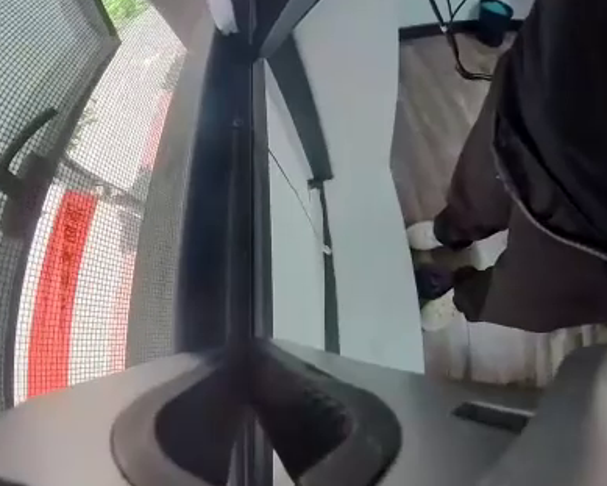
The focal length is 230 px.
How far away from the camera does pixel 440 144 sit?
3.634 feet

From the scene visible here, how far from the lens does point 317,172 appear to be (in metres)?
1.022

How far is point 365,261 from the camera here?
0.963m

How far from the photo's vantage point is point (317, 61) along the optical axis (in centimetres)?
52.2

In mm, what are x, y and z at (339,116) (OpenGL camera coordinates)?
(131, 413, -723)

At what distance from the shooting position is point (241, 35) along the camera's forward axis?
0.149m

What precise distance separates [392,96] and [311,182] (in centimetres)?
50.1

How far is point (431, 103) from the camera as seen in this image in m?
1.174

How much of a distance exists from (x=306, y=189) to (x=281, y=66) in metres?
0.524

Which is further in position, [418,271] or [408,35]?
[408,35]

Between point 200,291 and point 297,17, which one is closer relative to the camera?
point 200,291

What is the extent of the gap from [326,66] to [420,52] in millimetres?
1313

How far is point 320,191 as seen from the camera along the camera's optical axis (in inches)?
42.45

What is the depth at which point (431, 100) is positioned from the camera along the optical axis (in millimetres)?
1177

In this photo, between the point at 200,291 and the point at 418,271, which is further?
the point at 418,271

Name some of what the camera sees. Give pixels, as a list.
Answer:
- red strip [50,291]
- pull bar [222,196]
- dark window handle [7,174]

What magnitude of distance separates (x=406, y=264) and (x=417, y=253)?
0.112 m

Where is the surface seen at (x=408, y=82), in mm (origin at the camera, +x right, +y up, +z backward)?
(680, 951, -1238)
